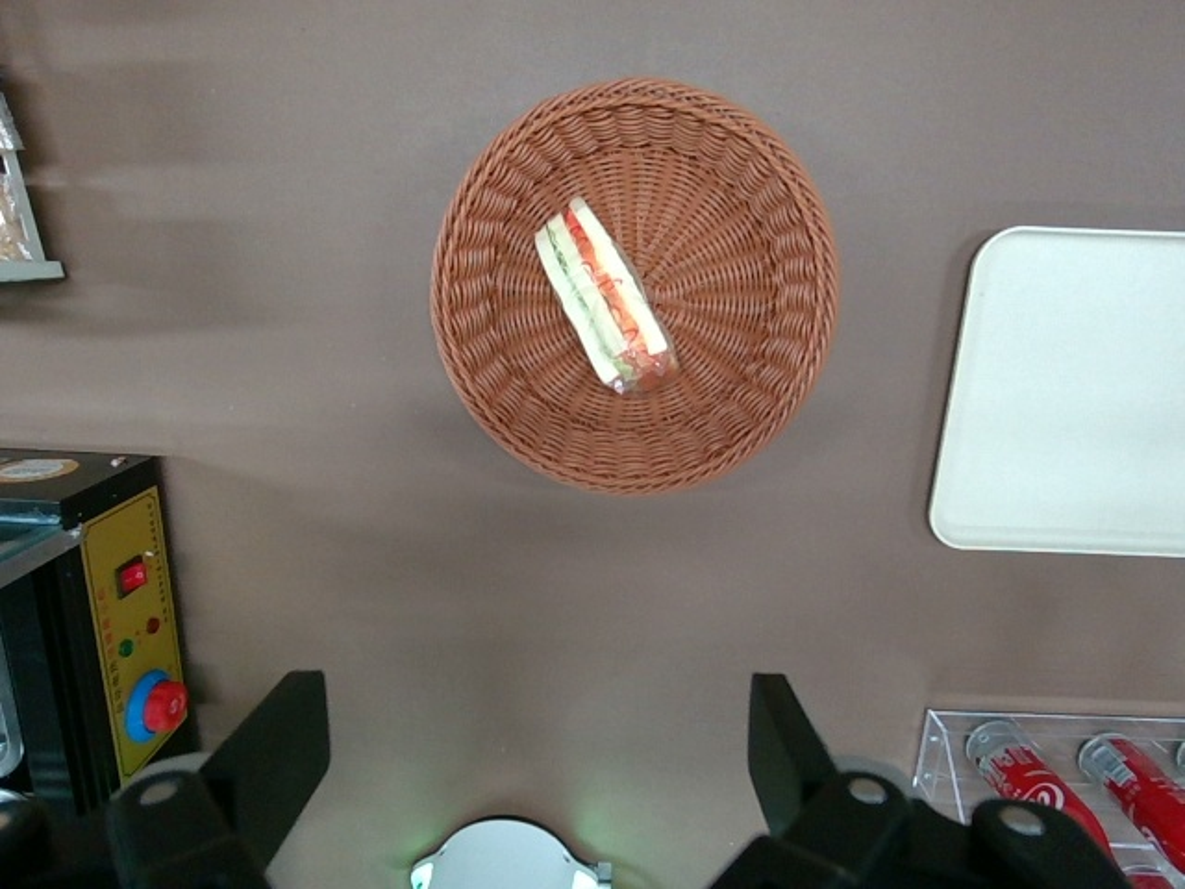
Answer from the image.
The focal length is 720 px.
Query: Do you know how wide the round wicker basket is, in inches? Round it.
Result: About 11 inches.
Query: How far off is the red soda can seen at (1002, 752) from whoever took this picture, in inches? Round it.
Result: Roughly 26 inches from the viewpoint.
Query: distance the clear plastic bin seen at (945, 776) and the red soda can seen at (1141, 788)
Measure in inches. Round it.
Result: Roughly 6 inches in a straight line.
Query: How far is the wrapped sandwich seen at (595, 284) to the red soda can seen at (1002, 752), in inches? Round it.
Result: About 22 inches apart.
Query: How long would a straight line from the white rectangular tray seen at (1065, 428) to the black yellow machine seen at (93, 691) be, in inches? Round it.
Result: 31 inches or so.
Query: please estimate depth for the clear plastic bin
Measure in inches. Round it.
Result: 27 inches, roughly.
